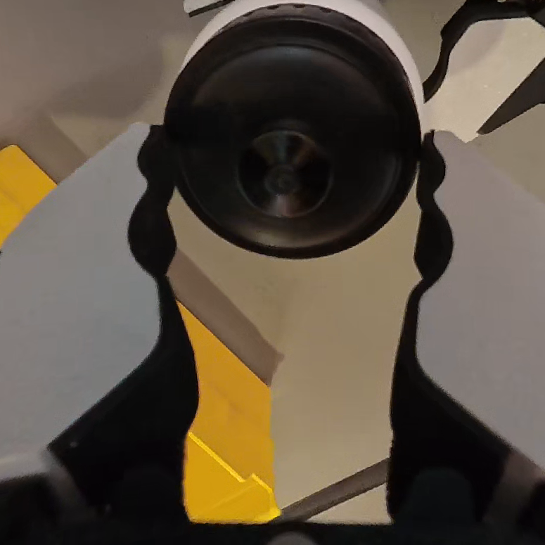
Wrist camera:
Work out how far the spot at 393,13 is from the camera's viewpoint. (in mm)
300
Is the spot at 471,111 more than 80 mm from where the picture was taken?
Yes.
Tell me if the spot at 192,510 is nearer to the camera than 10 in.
No.
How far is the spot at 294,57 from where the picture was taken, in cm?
12.2
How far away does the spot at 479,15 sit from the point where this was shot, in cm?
16.6
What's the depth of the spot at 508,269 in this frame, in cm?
8.6
